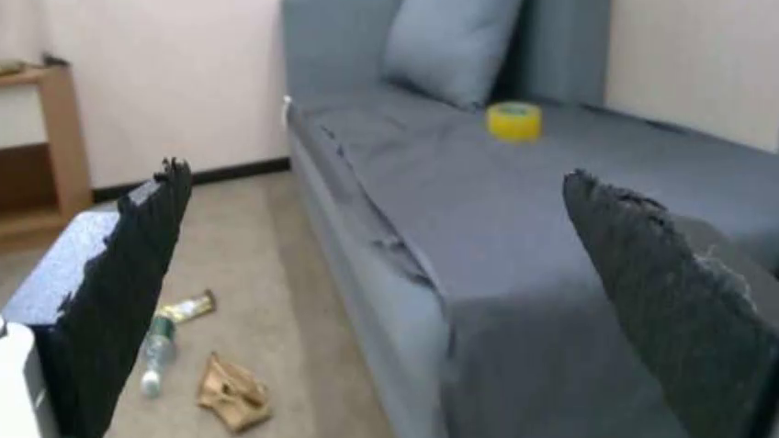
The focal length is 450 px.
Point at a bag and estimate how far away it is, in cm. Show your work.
Location: (232, 393)
Opposite edges: (204, 371), (263, 422)
Span in pixels = sqrt((263 - 204)**2 + (422 - 371)**2) = 78 px
Physical span ~ 15.4 cm
Distance = focal length * physical span / span in pixels = 450 * 15.4 / 78 = 88.8 cm
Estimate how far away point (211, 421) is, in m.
0.855
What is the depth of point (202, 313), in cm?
115.2
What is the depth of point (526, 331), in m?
0.532
